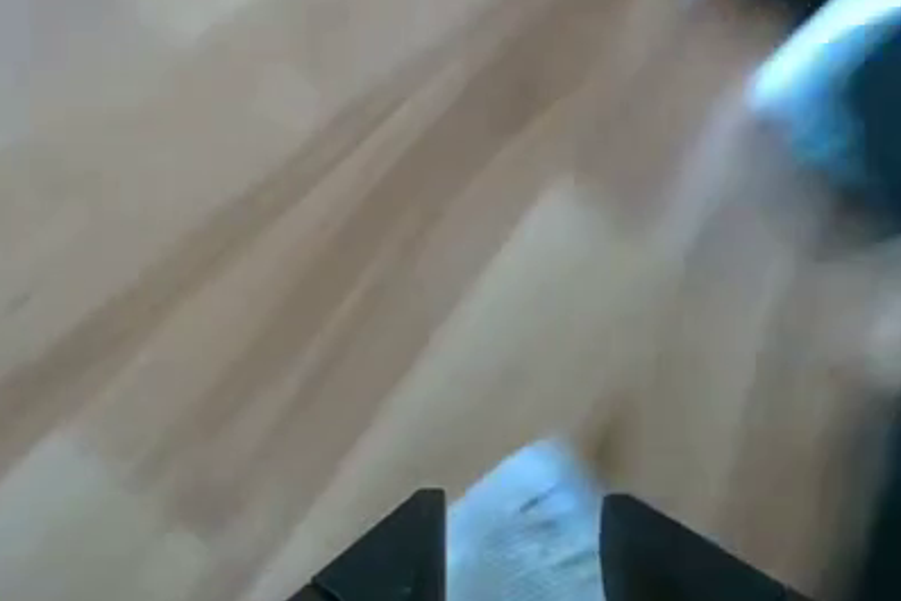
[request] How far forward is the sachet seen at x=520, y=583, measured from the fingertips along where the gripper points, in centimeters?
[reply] 3.3
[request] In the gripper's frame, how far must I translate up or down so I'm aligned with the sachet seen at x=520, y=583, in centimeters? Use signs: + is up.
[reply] -3.1
